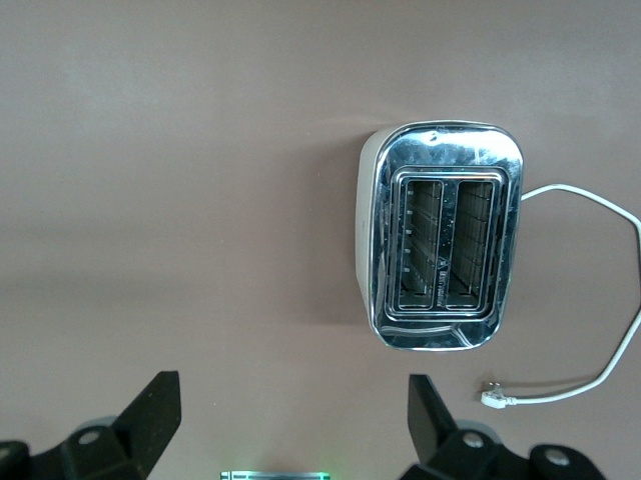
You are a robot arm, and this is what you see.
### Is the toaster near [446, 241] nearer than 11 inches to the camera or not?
No

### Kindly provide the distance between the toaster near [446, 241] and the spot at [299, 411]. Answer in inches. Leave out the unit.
16.6

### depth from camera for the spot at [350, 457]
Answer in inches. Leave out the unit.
27.0

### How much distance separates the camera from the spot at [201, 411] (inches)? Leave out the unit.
25.8

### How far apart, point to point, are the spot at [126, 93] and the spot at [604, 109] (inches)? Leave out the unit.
26.3

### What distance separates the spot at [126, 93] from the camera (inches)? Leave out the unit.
20.8

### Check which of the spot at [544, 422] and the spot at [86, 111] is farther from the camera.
spot at [544, 422]

